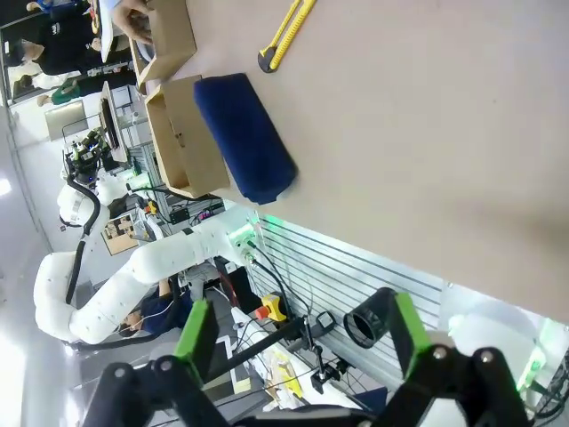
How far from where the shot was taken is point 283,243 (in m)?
0.873

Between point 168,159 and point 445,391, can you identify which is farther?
point 168,159

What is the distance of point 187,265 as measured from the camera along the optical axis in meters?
0.885

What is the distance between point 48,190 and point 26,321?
9.068 feet

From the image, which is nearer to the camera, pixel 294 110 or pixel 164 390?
pixel 164 390

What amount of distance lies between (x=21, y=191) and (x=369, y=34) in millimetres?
5677

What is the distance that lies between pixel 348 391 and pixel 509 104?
2.669ft

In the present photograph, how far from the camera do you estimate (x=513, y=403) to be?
64 millimetres

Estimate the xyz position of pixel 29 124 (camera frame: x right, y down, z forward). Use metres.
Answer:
(-4.316, -1.602, 3.999)

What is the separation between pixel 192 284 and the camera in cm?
258.9

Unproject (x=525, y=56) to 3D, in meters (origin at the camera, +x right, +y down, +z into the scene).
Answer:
(0.173, -0.117, 0.161)

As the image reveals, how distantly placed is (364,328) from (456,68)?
0.509m

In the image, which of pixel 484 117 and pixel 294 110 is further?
pixel 294 110

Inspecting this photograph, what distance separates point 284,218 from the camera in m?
0.529

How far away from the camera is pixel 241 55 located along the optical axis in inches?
17.68

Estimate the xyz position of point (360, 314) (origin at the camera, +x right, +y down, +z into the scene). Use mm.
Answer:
(139, 175, 557)

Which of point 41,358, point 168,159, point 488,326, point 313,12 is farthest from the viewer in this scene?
point 41,358

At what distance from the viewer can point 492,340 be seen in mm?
342

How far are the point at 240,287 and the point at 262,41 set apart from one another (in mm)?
2135

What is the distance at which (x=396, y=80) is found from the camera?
26.4cm

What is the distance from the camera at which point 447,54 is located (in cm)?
21.3

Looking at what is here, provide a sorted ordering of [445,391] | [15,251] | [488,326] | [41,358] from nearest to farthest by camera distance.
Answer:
[445,391], [488,326], [41,358], [15,251]

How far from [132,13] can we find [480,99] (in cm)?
64.7
